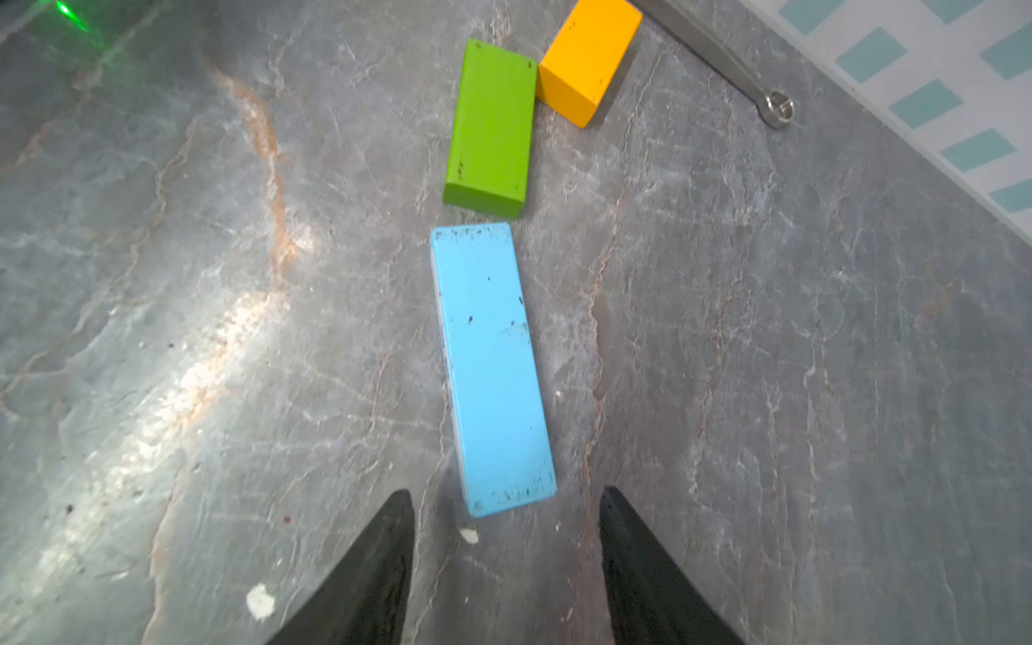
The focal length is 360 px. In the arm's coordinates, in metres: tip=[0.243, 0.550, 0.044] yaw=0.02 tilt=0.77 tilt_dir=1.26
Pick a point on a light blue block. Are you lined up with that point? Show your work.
Light blue block: pixel (507, 468)
Going straight down, the gripper lands at: (494, 505)
Gap right in the image ≈ 0.003 m
Gap up in the image ≈ 0.009 m
Image right, in the arm's axes = (cos(yaw), sin(yaw)) = (cos(0.02), sin(0.02)) = (1.000, 0.020)
Image up, in the arm's axes = (-sin(yaw), cos(yaw)) = (-0.020, 1.000)
Move = gap right × image right + gap up × image up = 0.003 × (1.000, 0.020) + 0.009 × (-0.020, 1.000) = (0.003, 0.009) m
New position = tip + move = (0.243, 0.550) + (0.003, 0.009) = (0.246, 0.559) m
Distance to move = √(0.003² + 0.009²) = 0.009 m
Lined up (within 0.02 m)? 0.009 < 0.02, so yes
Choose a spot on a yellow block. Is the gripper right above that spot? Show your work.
Yellow block: pixel (578, 65)
Going straight down, the gripper lands at: (494, 505)
Gap right in the image ≈ 0.033 m
Gap up in the image ≈ 0.158 m
Image right, in the arm's axes = (cos(yaw), sin(yaw)) = (cos(0.02), sin(0.02)) = (1.000, 0.020)
Image up, in the arm's axes = (-sin(yaw), cos(yaw)) = (-0.020, 1.000)
Move = gap right × image right + gap up × image up = 0.033 × (1.000, 0.020) + 0.158 × (-0.020, 1.000) = (0.030, 0.159) m
New position = tip + move = (0.243, 0.550) + (0.030, 0.159) = (0.273, 0.709) m
Distance to move = √(0.030² + 0.159²) = 0.162 m
Lined up (within 0.02 m)? 0.162 ≥ 0.02, so no
